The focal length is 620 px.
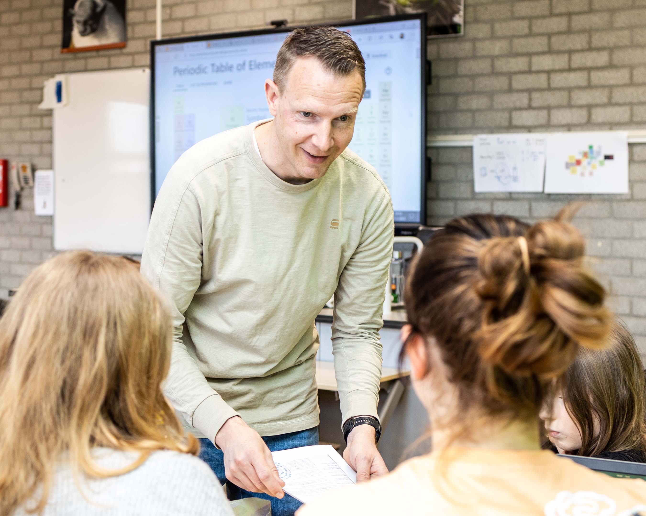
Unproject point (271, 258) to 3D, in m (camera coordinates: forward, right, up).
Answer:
(1.34, -0.11, 0.00)

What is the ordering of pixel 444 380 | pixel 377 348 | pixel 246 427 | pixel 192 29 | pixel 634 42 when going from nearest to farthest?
1. pixel 444 380
2. pixel 246 427
3. pixel 377 348
4. pixel 634 42
5. pixel 192 29

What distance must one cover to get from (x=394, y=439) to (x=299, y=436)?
115 cm

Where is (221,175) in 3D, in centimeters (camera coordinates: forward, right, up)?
(131, -22, 18)

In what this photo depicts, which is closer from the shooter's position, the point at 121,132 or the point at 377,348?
the point at 377,348

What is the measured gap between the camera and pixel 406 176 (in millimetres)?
3143

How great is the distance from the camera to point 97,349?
2.50 feet

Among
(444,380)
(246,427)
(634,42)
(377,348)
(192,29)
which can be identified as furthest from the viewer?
(192,29)

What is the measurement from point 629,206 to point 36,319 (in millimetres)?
2967

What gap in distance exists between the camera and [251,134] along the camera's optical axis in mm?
1363

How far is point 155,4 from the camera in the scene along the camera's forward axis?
12.7ft

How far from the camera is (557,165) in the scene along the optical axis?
123 inches

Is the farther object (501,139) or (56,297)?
(501,139)

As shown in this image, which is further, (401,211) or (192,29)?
(192,29)

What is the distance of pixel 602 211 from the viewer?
3.08 m

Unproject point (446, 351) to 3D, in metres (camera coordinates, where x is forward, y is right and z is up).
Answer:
(0.71, 0.14, -0.11)

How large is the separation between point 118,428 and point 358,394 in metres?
0.69

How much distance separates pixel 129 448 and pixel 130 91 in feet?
11.5

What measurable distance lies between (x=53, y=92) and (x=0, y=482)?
12.8 ft

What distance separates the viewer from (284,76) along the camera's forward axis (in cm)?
127

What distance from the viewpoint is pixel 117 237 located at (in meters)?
3.97

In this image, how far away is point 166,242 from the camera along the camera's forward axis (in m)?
1.27

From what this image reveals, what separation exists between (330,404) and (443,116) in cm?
165
